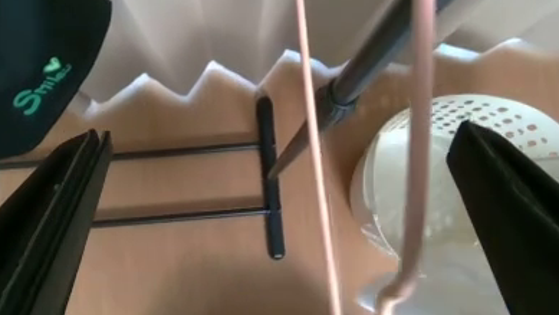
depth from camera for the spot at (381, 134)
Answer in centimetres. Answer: approximately 88.6 centimetres
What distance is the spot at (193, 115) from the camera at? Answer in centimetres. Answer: approximately 119.9 centimetres
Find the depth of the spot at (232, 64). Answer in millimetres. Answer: approximately 1131 millimetres
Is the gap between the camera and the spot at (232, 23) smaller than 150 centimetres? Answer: yep
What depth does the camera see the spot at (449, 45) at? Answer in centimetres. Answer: approximately 130.6 centimetres
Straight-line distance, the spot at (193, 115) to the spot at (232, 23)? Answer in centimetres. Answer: approximately 36.9 centimetres
